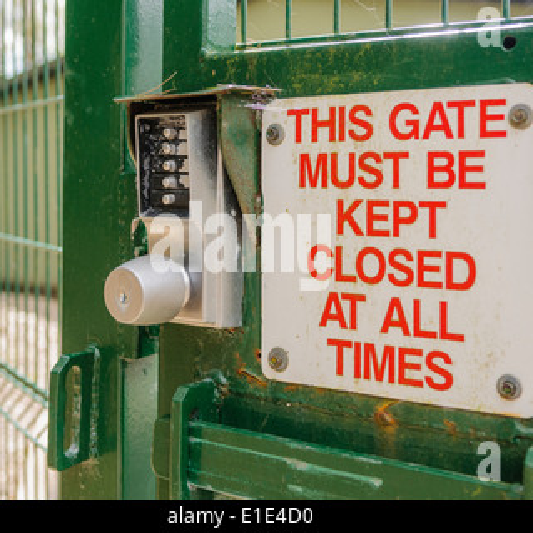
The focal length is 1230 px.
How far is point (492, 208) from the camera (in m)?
0.91
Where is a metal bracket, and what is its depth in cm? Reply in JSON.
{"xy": [77, 406], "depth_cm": 118.5}
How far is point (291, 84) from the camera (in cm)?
100.8
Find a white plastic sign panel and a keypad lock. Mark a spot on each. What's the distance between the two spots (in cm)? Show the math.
White plastic sign panel: at (405, 244), depth ≈ 94.9 cm
Keypad lock: at (181, 226), depth ≈ 104.2 cm
Gap across the image ≈ 17.8 cm
Depth gap = 104.2 - 94.9 = 9.3 cm
Straight-line distance = √(gap across the image² + depth gap²) = √(17.8² + 9.3²) = 20.1 cm
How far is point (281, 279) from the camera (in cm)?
101.7
